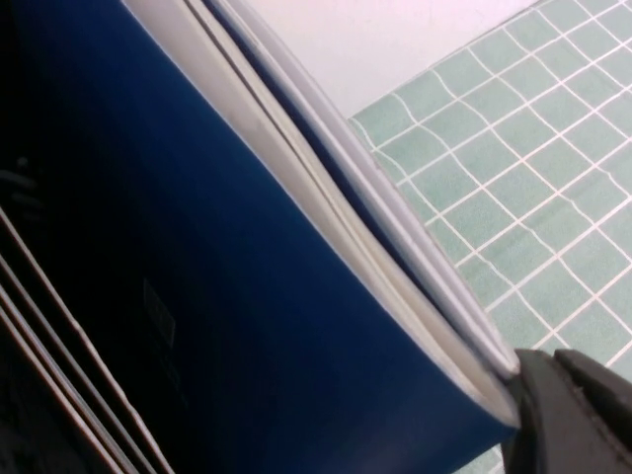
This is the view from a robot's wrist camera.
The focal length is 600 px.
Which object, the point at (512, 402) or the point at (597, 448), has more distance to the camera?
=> point at (512, 402)
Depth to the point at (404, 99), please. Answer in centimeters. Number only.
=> 60.2
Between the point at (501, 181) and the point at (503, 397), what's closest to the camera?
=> point at (503, 397)
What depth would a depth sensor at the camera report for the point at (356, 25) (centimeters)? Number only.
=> 48.9
